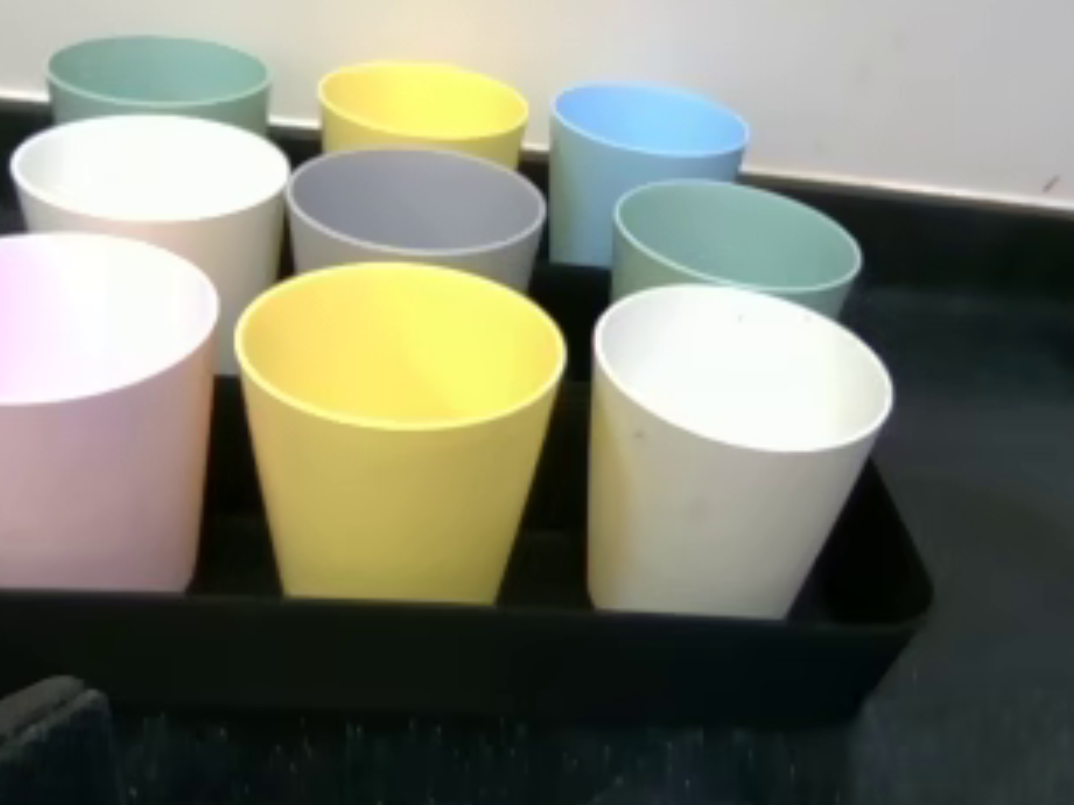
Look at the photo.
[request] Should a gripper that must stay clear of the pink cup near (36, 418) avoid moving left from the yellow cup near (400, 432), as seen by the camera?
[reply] yes
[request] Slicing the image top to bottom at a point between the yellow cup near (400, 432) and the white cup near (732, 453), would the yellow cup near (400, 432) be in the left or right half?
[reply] left
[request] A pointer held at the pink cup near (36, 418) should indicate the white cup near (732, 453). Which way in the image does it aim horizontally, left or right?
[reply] right
